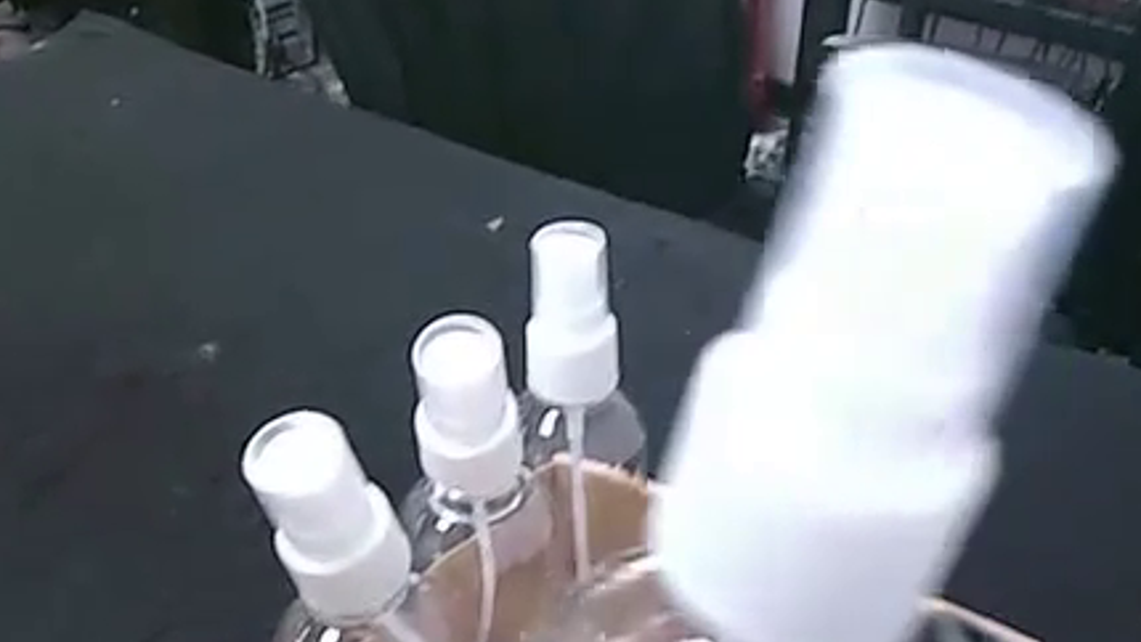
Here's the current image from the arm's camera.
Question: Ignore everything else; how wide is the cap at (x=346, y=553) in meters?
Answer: 0.020 meters.

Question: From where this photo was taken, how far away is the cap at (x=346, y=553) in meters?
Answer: 0.216 meters.

